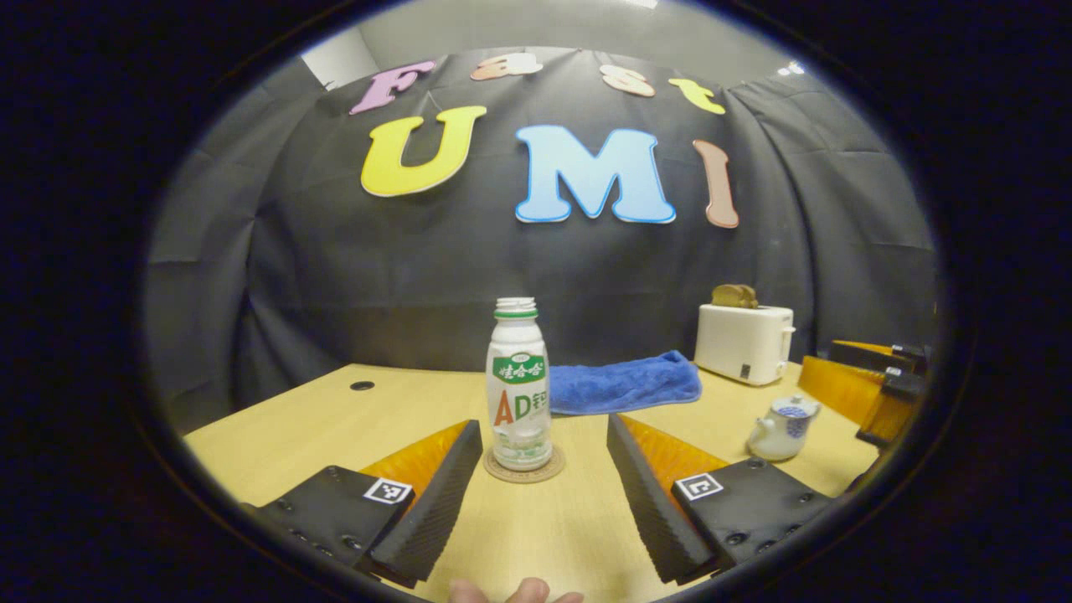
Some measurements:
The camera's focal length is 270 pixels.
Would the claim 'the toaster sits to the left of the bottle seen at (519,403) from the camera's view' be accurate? no
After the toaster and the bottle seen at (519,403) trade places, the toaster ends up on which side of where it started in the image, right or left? left
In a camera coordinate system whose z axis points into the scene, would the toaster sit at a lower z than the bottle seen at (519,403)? no
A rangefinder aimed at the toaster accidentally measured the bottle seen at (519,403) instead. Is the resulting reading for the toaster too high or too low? too low
